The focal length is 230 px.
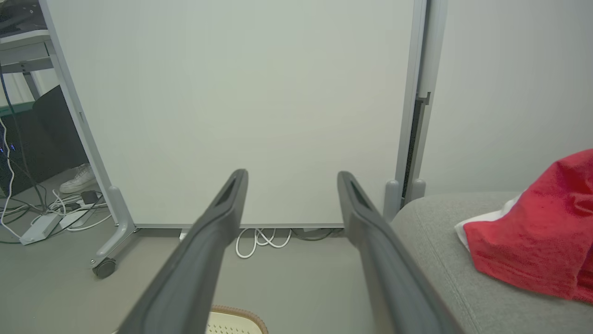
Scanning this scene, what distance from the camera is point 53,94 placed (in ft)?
3.455

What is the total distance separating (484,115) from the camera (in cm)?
59.7

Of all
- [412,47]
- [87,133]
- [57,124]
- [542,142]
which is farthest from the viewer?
[57,124]

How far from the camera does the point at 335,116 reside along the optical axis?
2.061 feet

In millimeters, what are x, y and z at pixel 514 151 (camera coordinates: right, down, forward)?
(636, -41, 629)

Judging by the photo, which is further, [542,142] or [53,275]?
[53,275]

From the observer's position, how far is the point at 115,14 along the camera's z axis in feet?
1.840

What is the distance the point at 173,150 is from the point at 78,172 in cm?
121.1

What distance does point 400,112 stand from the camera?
612 mm

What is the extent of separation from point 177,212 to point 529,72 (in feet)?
3.689

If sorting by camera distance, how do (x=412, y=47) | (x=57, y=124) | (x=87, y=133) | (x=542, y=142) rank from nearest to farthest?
(x=412, y=47)
(x=542, y=142)
(x=87, y=133)
(x=57, y=124)

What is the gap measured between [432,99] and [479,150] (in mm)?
220

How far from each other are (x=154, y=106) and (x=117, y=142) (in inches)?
7.59

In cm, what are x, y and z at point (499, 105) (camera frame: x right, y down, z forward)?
(54.8, -16.2, 58.1)

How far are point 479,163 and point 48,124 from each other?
6.429 ft

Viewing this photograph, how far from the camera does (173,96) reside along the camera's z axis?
2.089 ft

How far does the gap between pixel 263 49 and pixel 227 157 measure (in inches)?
12.89

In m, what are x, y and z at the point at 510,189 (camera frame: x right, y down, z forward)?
(0.673, 0.073, 0.678)

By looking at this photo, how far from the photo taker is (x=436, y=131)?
627mm

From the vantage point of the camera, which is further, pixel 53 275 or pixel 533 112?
pixel 53 275

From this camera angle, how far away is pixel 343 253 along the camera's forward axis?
754 mm

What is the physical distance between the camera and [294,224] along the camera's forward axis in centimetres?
79.1

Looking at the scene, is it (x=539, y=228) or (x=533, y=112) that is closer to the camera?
(x=539, y=228)
